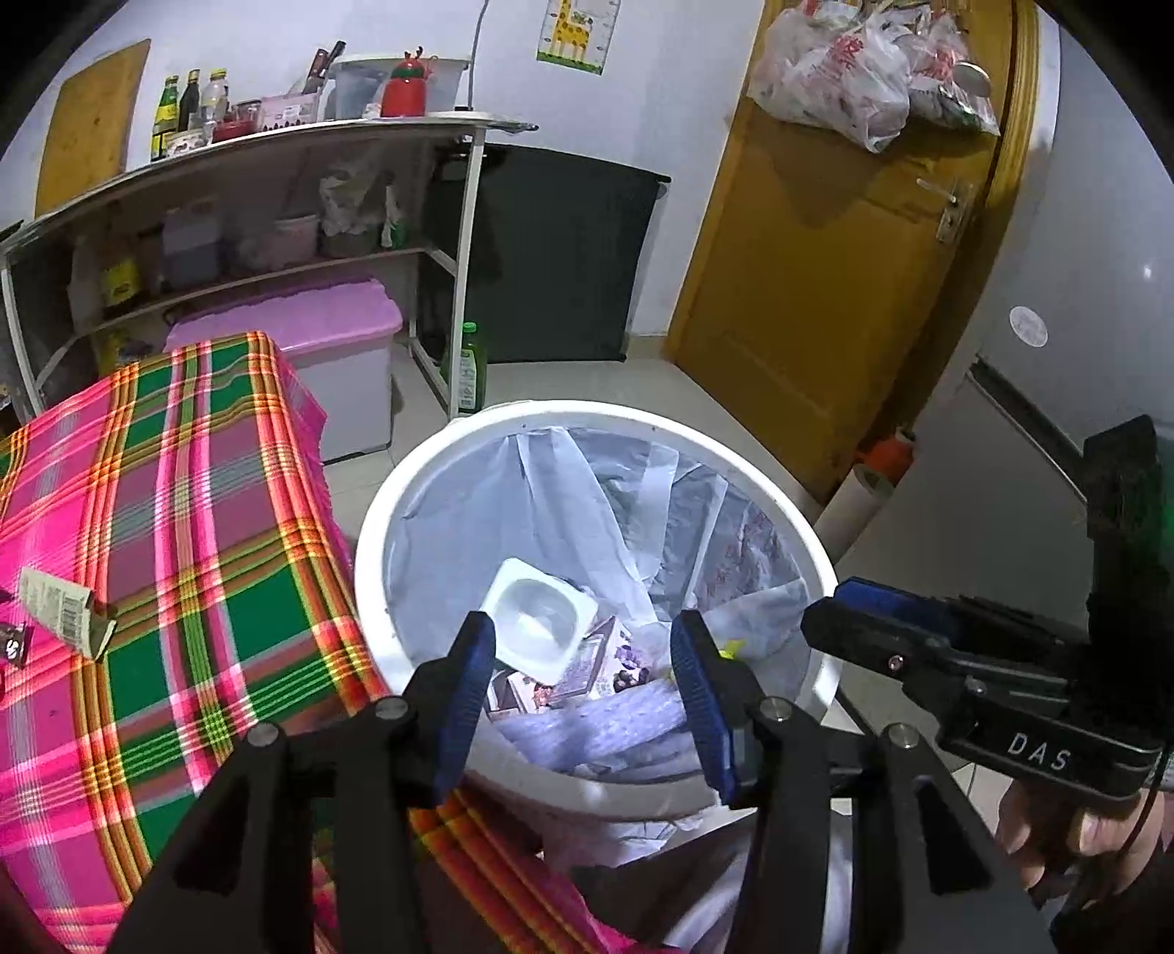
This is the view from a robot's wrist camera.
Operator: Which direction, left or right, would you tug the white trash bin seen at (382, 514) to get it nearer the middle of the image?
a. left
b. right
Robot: b.
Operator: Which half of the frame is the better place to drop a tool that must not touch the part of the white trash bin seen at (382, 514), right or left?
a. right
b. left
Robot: a.
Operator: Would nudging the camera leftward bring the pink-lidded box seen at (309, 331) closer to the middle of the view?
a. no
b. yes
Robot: b.
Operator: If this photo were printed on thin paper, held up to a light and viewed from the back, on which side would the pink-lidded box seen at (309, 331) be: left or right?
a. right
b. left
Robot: a.
